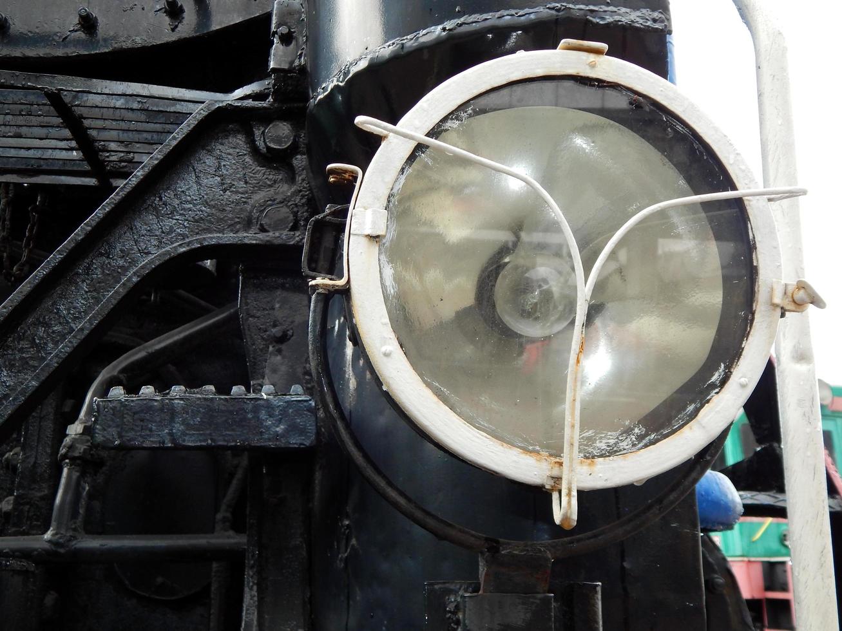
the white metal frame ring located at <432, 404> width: 27.8cm
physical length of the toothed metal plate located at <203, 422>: 15.0cm
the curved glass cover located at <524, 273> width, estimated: 24.3cm
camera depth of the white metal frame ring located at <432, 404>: 76.3cm
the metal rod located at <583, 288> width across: 28.0cm
